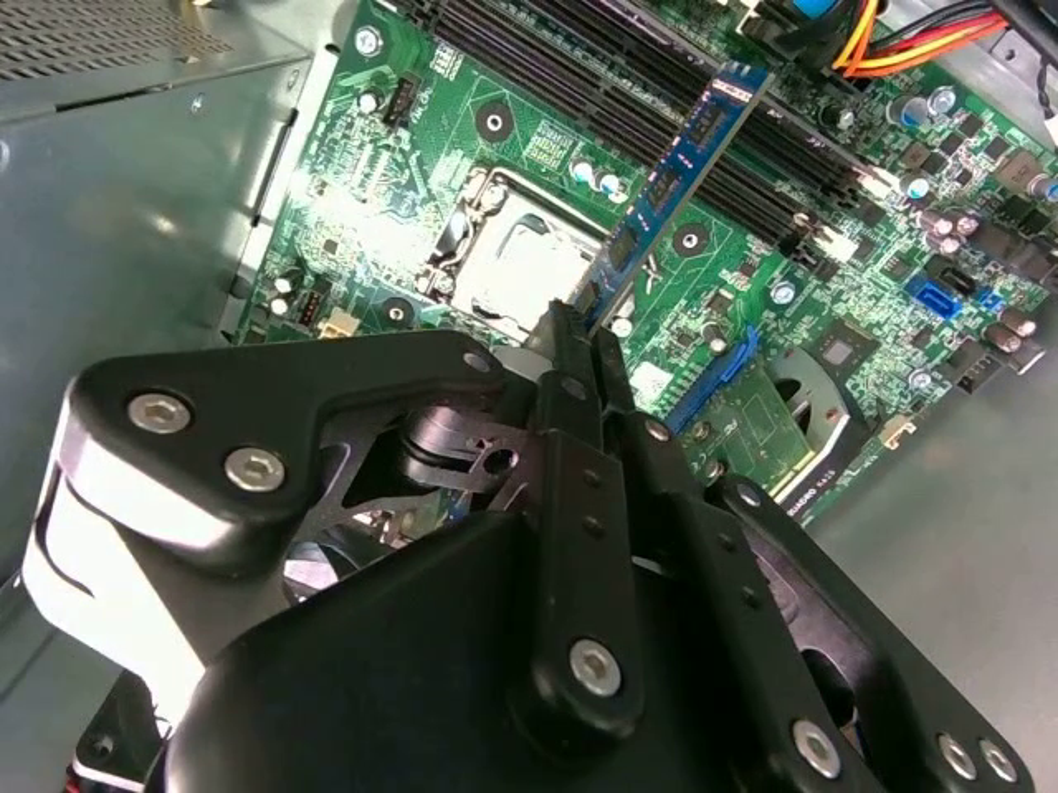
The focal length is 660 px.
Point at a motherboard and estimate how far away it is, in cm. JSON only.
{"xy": [850, 273], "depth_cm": 22.5}
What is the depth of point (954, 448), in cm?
23.5
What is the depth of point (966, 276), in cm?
21.3
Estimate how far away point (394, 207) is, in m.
0.218
